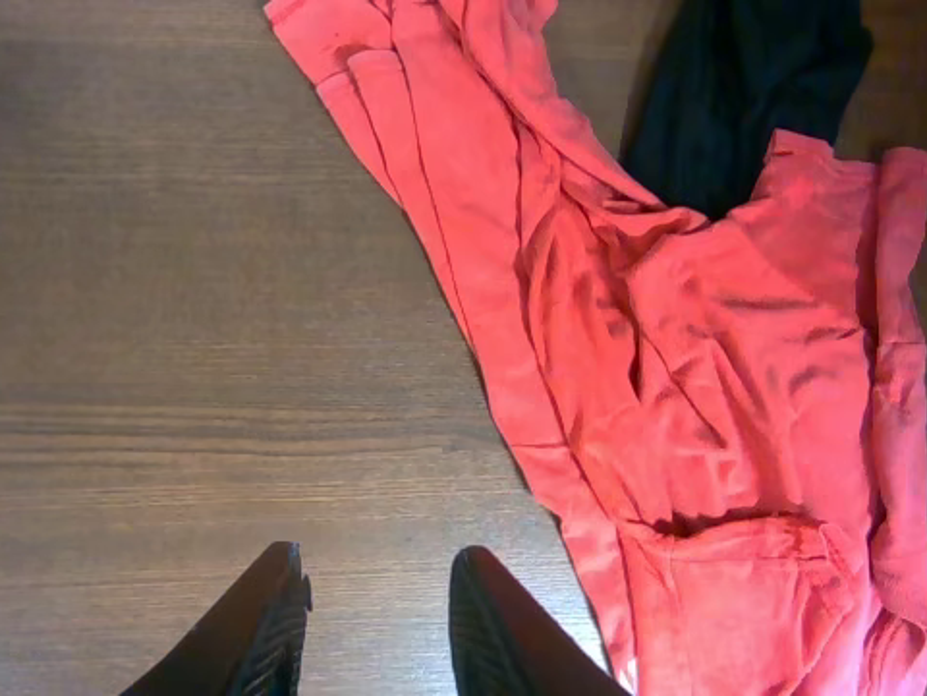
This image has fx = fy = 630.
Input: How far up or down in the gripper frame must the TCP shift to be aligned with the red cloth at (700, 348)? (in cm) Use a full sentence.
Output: For the arm to point straight at the red cloth at (700, 348), its up/down shift in the tool frame is 9.6 centimeters down.
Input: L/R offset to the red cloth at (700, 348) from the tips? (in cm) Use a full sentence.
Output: The TCP must translate sideways to align with the red cloth at (700, 348), by 20.6 centimeters right.
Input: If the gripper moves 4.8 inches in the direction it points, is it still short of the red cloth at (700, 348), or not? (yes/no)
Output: Yes.
